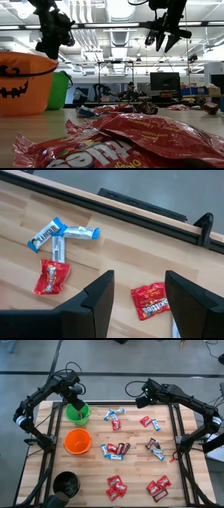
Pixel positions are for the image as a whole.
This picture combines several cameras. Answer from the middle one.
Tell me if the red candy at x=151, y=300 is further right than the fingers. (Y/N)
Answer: Y
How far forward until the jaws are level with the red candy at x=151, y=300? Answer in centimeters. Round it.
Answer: about 16 cm
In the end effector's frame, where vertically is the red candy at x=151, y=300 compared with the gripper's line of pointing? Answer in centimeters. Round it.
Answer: down: 15 cm
